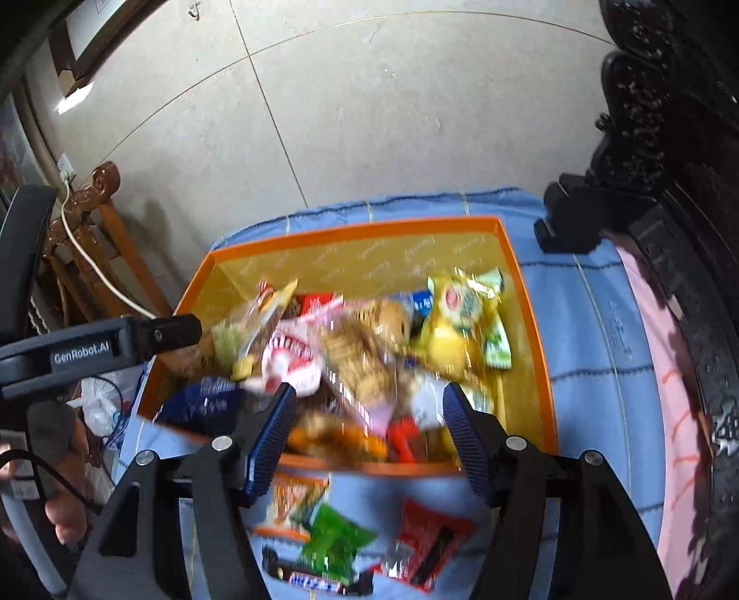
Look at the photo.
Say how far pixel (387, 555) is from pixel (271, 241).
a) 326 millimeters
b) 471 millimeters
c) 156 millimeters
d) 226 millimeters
a
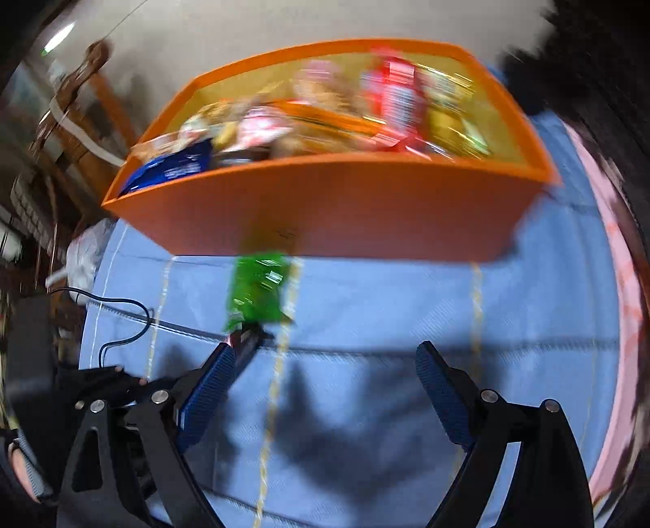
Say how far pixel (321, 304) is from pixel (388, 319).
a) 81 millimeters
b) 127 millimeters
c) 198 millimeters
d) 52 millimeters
d
